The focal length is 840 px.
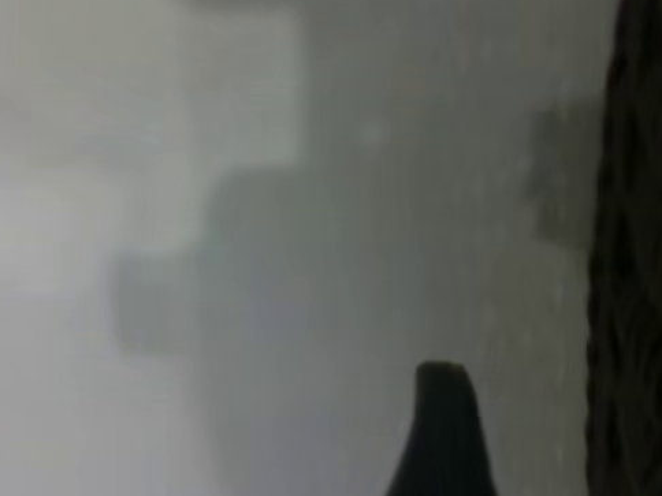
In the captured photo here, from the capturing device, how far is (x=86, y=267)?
196mm

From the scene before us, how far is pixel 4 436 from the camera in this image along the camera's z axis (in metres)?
0.205

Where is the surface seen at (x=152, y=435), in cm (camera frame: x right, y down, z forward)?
(-4.3, 4.5, 20.5)

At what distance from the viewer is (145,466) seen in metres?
0.207

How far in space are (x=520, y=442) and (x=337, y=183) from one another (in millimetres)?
79

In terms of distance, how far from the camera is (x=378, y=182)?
0.192 metres

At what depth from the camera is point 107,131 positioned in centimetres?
18.9

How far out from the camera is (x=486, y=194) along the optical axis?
7.59 inches

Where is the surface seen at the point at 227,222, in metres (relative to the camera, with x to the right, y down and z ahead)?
(-0.024, -0.006, 0.194)

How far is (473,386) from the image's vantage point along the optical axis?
20.5 cm

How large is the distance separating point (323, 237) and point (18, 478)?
95mm

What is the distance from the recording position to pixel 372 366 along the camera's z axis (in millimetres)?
202

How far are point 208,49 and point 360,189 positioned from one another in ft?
0.151

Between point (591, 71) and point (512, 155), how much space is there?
2.5 cm

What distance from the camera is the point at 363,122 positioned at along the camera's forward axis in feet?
0.620

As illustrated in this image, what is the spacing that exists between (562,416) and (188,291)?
96mm

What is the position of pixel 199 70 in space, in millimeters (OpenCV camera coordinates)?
(-29, -40, 186)
